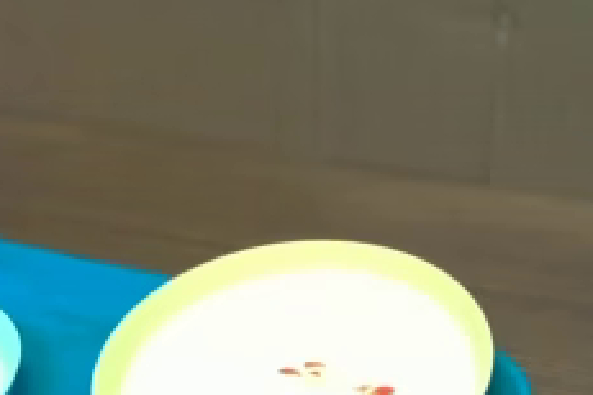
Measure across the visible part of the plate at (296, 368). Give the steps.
True size ≈ 18.0 cm
Edge pixels: (96, 380), (489, 380)
Size in the image = 489 - 96 = 393 px
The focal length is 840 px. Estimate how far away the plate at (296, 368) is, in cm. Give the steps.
Depth = focal length · true size / size in the image = 840 · 18.0 / 393 = 38.5 cm
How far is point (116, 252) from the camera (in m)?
0.55
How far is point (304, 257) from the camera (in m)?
0.47
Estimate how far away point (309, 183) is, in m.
0.66
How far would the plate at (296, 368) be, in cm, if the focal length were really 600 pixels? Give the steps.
Depth = focal length · true size / size in the image = 600 · 18.0 / 393 = 27.5 cm
